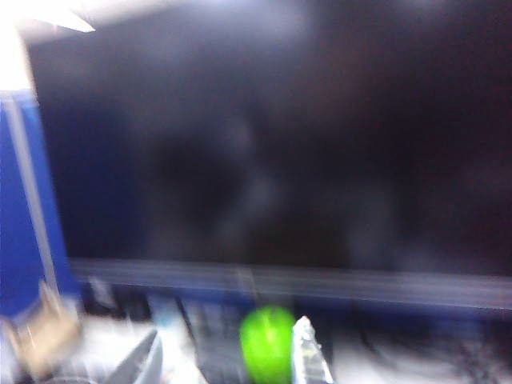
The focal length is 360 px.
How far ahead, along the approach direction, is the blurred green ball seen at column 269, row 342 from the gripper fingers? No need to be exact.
Approx. 23 cm
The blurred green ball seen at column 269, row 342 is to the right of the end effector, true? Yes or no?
Yes
